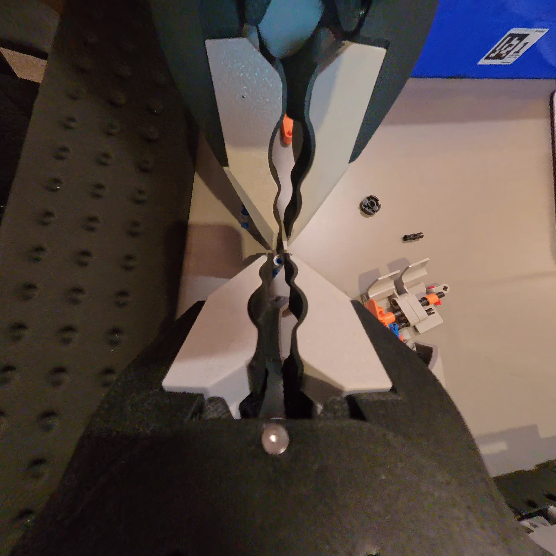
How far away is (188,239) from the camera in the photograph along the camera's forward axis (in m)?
0.168

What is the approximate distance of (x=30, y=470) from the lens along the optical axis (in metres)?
0.114

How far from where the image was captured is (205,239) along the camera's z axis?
6.68 inches

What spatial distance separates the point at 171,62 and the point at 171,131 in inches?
3.76

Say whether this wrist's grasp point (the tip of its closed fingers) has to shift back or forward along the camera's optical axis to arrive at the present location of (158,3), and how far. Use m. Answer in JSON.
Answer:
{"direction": "back", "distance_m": 0.085}

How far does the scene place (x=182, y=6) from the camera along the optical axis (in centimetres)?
6.9

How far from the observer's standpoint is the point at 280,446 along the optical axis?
54 mm

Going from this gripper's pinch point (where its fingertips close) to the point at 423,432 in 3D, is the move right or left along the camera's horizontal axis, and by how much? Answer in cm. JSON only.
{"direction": "right", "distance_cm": 3.3}

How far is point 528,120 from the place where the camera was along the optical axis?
24.5 cm

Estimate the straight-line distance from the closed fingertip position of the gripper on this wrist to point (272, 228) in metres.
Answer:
0.024

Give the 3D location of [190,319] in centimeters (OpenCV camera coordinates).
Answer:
(-3.2, 1.5, 8.5)

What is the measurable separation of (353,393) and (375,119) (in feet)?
0.352

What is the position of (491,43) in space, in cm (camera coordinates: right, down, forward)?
(18.7, -20.5, 20.4)

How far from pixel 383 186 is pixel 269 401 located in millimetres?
196

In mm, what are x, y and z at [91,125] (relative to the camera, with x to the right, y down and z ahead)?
(-120, -98, 150)

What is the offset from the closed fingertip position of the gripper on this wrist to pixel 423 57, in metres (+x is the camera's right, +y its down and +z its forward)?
(0.129, -0.182, 0.056)

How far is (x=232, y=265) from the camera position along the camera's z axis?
170 millimetres

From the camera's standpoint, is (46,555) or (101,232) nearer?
(46,555)

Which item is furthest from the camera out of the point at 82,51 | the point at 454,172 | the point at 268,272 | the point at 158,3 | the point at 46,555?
the point at 454,172

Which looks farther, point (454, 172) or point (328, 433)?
point (454, 172)

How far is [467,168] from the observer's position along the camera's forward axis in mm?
221

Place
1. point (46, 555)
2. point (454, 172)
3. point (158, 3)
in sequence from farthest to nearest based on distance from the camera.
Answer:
1. point (454, 172)
2. point (158, 3)
3. point (46, 555)

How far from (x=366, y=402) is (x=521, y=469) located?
0.229 metres

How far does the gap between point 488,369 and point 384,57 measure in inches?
8.91

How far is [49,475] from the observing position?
0.378 ft

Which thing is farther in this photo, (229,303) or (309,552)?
(229,303)

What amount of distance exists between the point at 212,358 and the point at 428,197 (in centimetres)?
22.9
